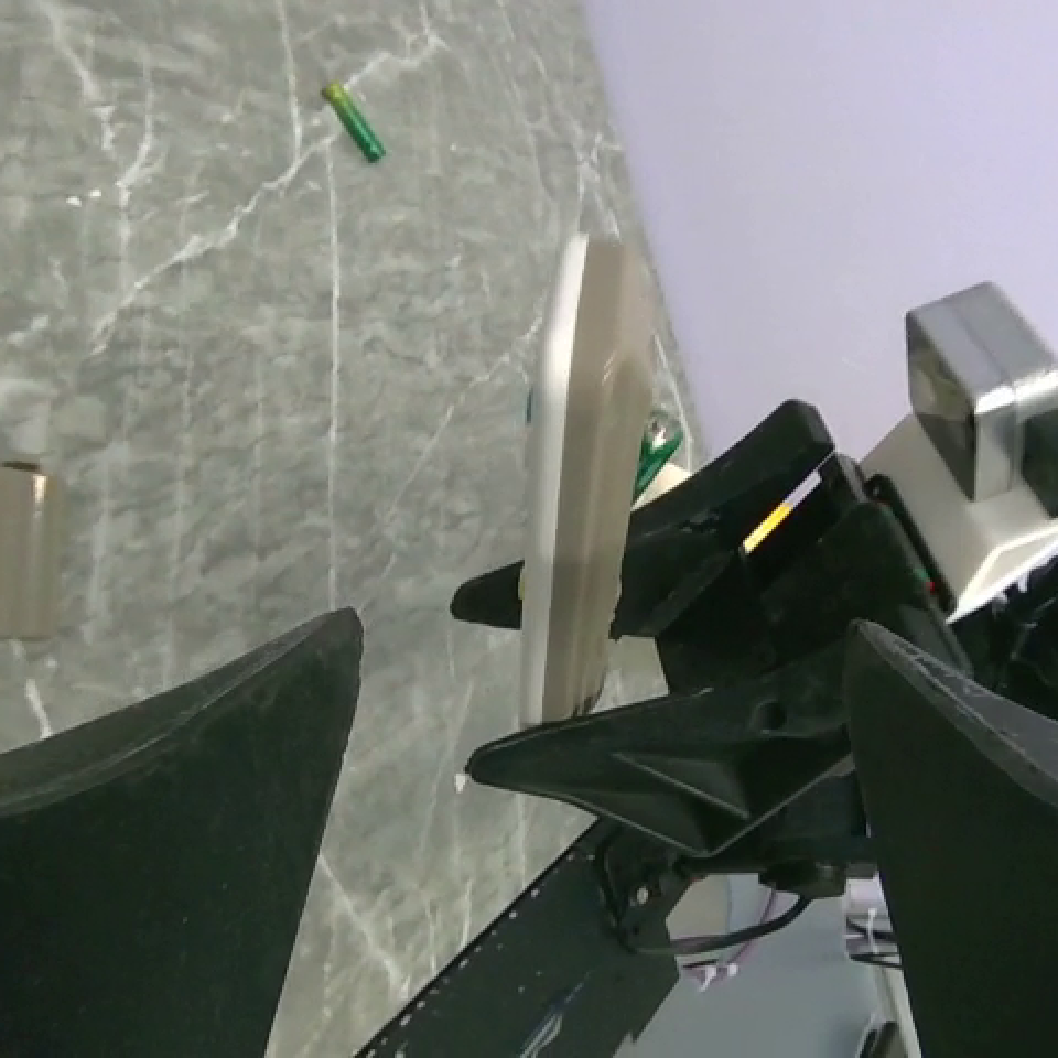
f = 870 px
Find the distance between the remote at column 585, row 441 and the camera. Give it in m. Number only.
0.159
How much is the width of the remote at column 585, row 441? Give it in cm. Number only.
2.1
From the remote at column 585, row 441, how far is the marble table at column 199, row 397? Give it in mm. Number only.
268
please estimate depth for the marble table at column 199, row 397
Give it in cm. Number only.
35.9
